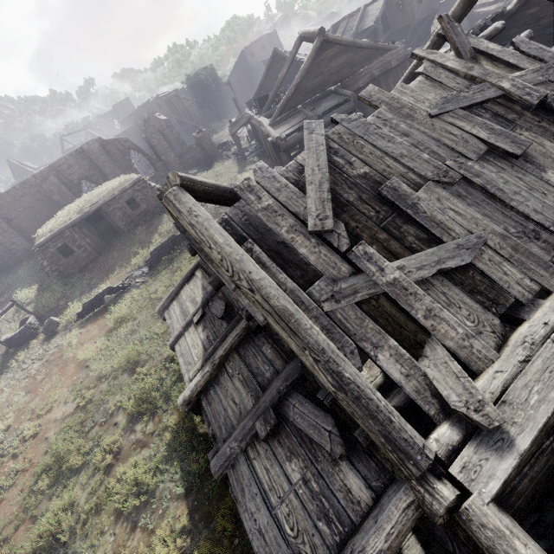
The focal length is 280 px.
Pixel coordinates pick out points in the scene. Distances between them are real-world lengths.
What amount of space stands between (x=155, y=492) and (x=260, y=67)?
67272 millimetres

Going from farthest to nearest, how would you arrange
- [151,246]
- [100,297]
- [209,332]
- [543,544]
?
[151,246] → [100,297] → [209,332] → [543,544]

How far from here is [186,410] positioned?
6.07 metres

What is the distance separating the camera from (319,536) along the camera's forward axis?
11.2 ft

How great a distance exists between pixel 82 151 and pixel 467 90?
2959cm

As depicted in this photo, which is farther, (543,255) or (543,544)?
(543,544)

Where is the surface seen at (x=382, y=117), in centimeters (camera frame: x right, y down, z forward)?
(196, -297, 516)

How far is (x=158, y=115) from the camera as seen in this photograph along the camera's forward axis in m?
34.7

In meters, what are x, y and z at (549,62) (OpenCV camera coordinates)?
(5.04, -3.96, 5.12)

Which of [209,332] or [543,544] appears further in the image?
[209,332]

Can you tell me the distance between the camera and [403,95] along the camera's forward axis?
5289 millimetres

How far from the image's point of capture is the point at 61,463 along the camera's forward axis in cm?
951

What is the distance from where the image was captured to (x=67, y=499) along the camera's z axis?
8.49 metres

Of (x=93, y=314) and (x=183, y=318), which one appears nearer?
(x=183, y=318)

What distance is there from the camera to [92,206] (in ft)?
63.6

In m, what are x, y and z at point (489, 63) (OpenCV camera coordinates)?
(4.11, -4.13, 5.36)

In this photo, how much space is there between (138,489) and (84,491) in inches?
85.8

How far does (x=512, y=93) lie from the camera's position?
4.89 meters

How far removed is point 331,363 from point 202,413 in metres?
4.59

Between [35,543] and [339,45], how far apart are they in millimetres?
23912

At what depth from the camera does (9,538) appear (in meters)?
8.13

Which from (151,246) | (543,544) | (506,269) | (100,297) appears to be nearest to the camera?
(506,269)

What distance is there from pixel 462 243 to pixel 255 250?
303 centimetres
